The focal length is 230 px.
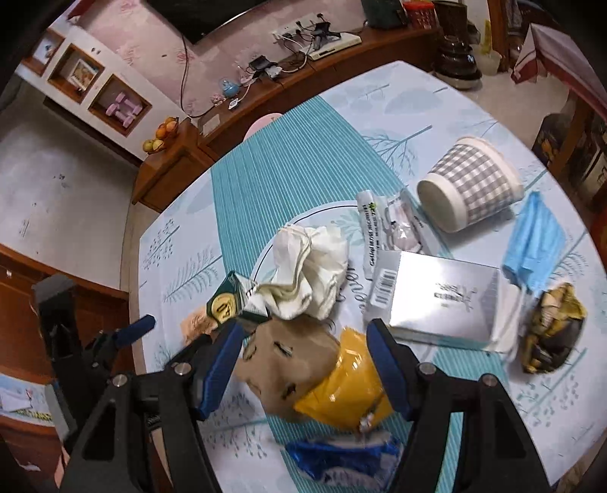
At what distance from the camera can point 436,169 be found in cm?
15.8

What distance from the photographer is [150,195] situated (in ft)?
3.60

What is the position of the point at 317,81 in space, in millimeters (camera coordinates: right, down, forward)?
(68, -971, 980)

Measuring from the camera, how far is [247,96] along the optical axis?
41.75 inches

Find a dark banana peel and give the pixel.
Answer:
[550,333]

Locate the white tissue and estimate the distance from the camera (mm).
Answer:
(311, 266), 186 mm

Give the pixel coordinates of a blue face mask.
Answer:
[531, 246]

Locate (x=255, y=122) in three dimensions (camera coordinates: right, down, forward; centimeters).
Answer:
(-25.9, -72.4, 104.0)

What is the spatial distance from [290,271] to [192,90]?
62.94 inches

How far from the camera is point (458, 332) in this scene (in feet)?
0.45

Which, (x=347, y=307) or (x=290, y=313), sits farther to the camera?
(x=347, y=307)

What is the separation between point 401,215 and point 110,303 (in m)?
2.33

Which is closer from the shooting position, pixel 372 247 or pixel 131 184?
pixel 372 247

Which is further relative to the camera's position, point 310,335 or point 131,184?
point 131,184

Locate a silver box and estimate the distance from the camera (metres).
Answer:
(436, 296), 0.151 metres

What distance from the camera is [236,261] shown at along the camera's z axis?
27.7cm

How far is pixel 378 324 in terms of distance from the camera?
11.1cm

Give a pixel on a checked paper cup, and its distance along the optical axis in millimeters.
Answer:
[470, 182], 140 millimeters

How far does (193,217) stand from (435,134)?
0.37 metres

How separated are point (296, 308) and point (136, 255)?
2.30m

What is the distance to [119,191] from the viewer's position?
2.03 m

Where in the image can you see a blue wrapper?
(341,455)

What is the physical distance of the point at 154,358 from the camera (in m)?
0.30
